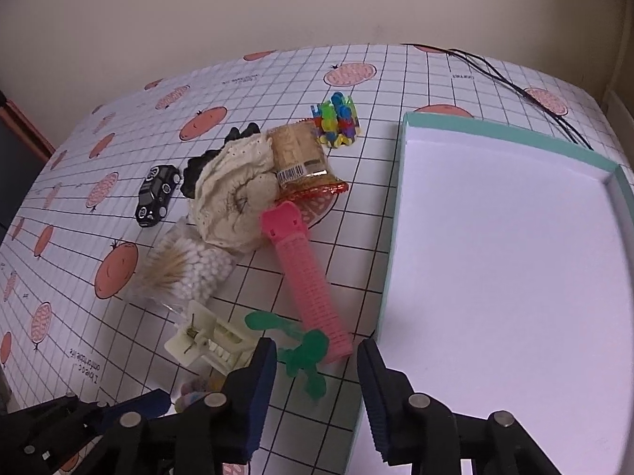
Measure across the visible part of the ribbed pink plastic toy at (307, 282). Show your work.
Real size ≈ 2.1 cm
Opposite edges: (290, 289), (323, 276)
Size in pixels = √((323 − 290)² + (289 − 276)²) = 35 px
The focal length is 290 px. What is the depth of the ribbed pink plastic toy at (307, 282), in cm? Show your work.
Distance = focal length × real size / size in pixels = 290 × 2.1 / 35 = 17.4 cm
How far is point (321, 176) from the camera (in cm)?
20.4
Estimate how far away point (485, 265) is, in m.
0.167
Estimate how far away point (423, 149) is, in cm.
21.8
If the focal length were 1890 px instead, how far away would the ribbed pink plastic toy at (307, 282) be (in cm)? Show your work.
Distance = focal length × real size / size in pixels = 1890 × 2.1 / 35 = 113.4 cm
